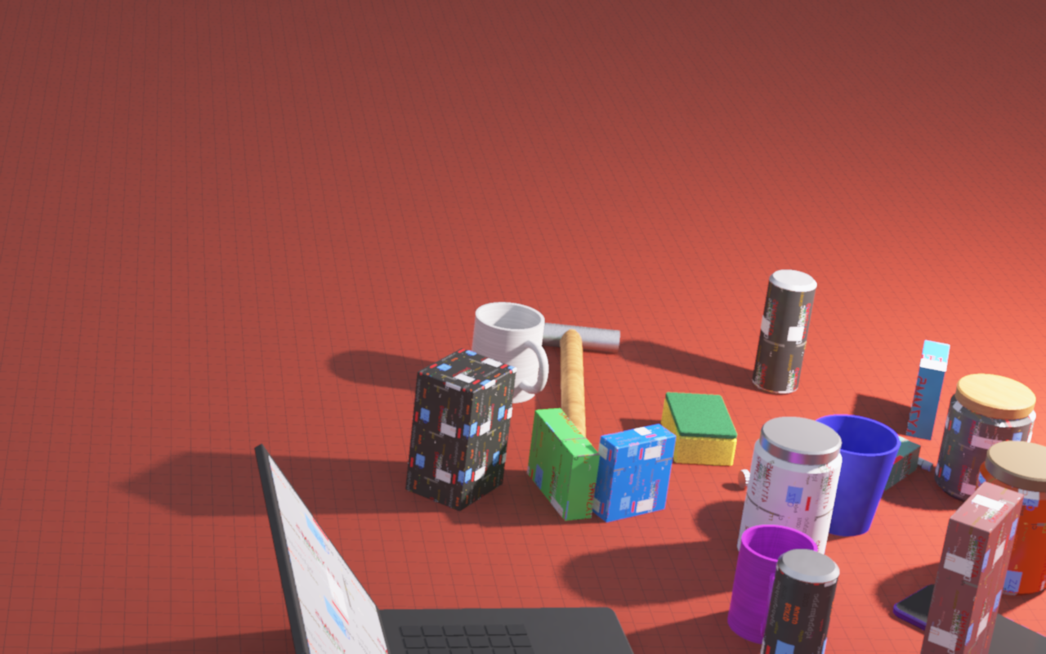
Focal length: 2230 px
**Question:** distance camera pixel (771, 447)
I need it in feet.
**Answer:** 6.9

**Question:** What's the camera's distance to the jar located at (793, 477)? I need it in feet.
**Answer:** 6.9

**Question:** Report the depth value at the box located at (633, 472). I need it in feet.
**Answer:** 7.2

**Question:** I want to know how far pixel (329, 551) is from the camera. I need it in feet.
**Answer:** 6.3

